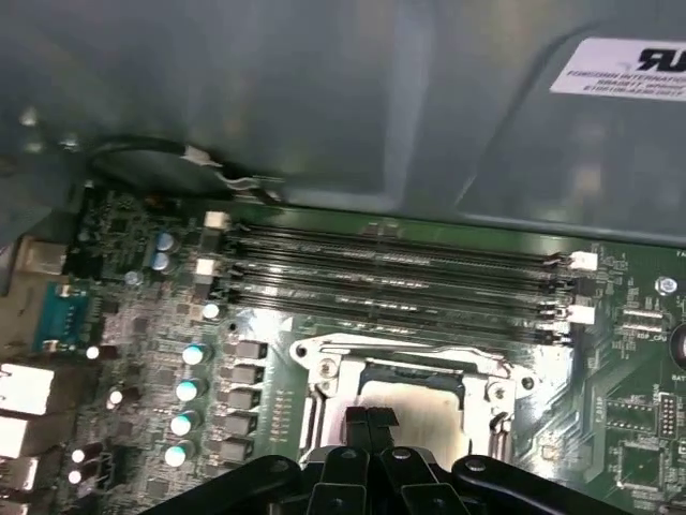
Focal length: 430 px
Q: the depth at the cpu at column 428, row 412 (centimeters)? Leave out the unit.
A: 16.9
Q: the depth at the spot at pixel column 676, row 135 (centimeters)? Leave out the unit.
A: 9.5
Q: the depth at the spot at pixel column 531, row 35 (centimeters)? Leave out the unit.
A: 7.1
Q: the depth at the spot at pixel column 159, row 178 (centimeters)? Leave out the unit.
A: 17.9
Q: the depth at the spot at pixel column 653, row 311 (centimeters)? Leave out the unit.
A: 17.4
